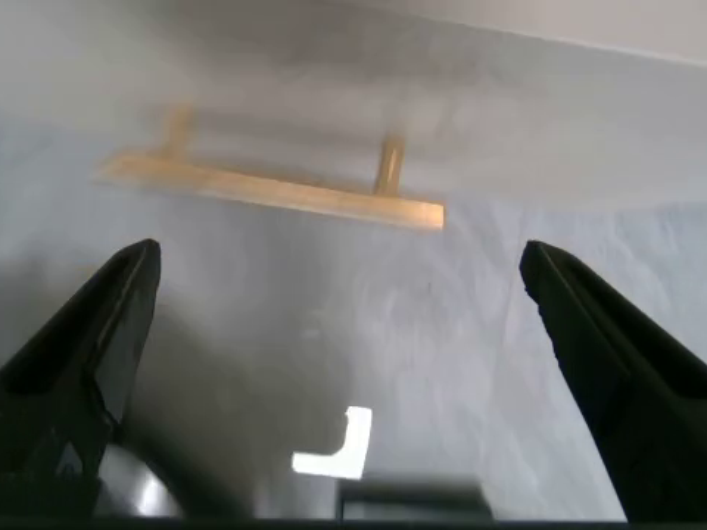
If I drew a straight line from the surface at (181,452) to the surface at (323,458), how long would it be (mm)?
82
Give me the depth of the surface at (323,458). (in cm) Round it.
28
